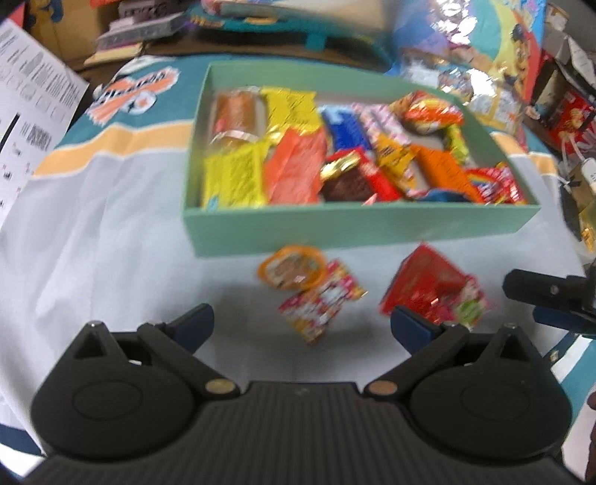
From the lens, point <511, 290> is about 150 millimeters away.
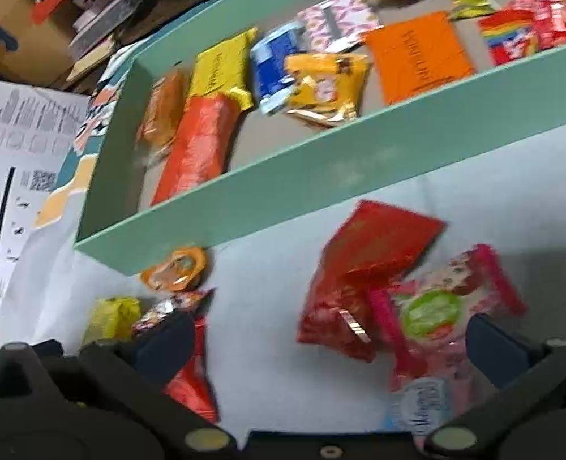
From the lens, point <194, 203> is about 251 millimeters away.
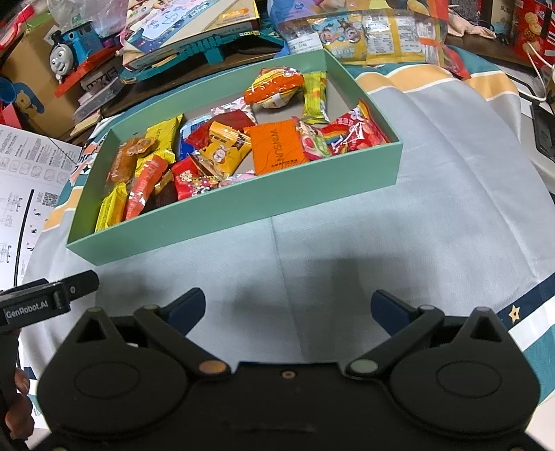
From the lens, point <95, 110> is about 515 millimeters away.
